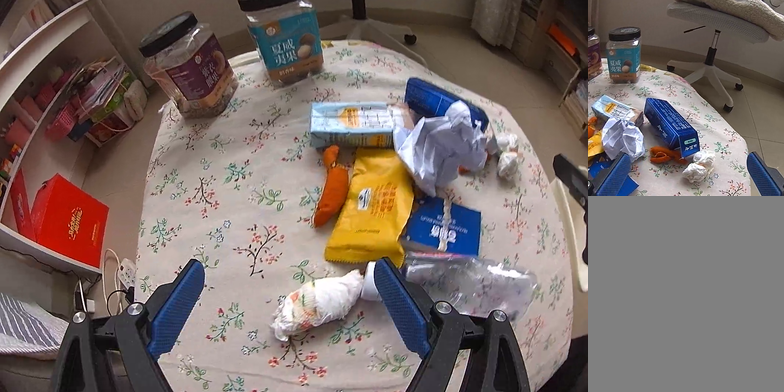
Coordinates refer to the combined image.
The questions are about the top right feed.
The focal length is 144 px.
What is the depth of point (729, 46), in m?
1.122
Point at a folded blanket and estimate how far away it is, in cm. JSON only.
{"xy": [736, 6], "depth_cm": 41.7}
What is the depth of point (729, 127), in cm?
39.1
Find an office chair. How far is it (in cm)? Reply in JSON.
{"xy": [717, 20], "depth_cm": 47.7}
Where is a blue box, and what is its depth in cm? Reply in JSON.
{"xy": [670, 125], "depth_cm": 24.9}
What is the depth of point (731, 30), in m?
0.494
